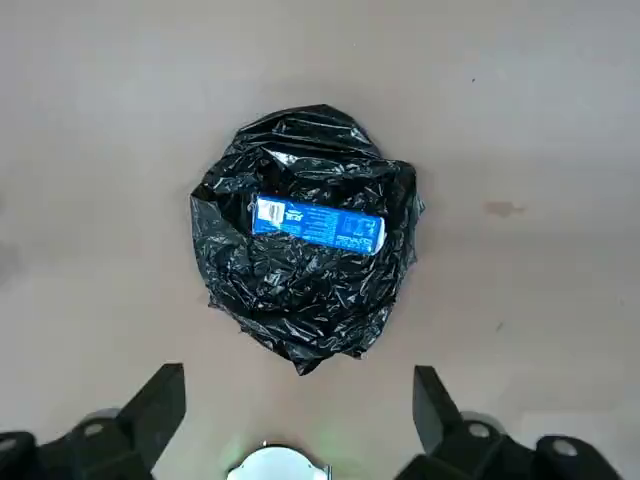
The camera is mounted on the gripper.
1. how far from the blue pack at [317, 223] are the gripper tips right now
0.39m.
